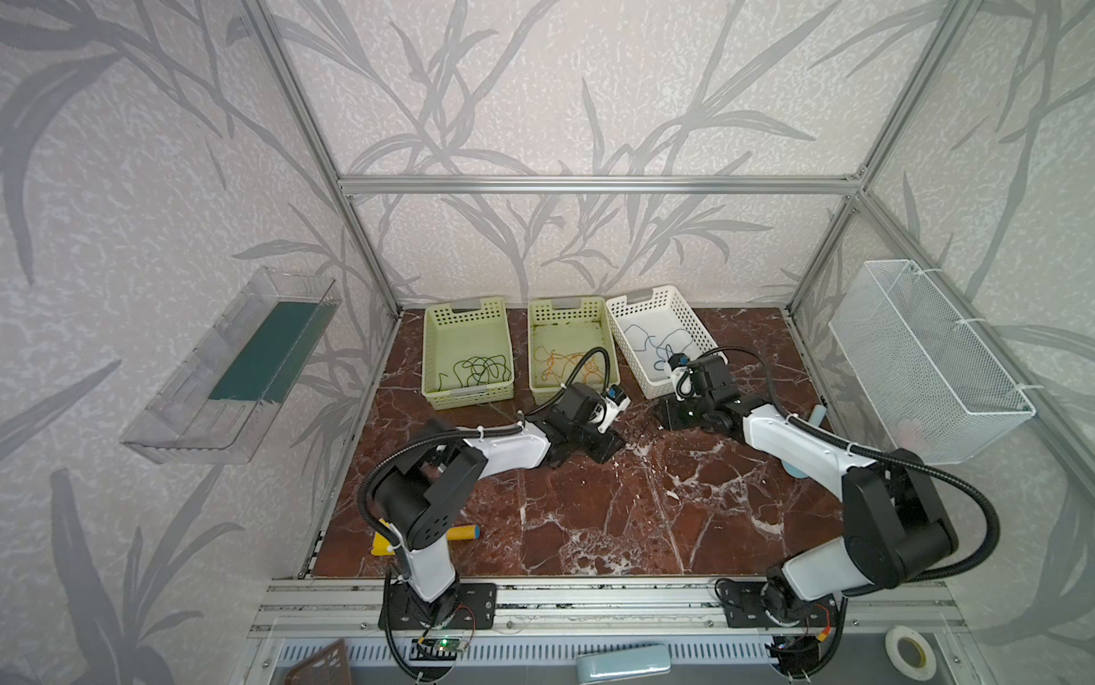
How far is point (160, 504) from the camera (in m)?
0.58
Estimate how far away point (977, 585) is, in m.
0.72
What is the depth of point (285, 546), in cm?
82.2
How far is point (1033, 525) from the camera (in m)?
0.63
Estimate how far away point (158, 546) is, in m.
0.58
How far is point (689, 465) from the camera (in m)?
0.93
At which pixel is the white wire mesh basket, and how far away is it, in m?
(945, 396), 0.627 m
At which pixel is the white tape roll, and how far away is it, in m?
(897, 633), 0.718 m
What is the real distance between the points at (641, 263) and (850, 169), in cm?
52.5
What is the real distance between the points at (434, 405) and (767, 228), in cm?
94.8
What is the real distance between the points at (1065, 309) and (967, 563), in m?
0.42
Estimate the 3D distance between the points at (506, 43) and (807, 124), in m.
0.64
